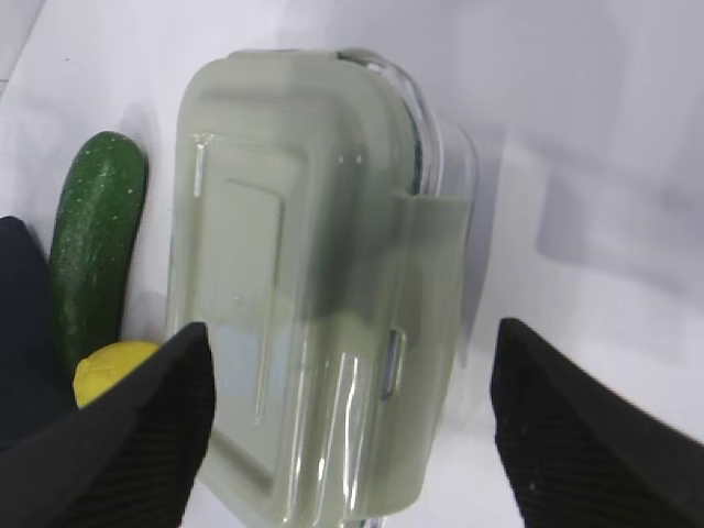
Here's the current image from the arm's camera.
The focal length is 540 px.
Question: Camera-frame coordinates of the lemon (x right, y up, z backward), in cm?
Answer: [-12.4, -6.2, -27.8]

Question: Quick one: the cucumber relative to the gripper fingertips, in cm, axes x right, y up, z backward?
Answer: [-14.4, 3.0, -18.5]

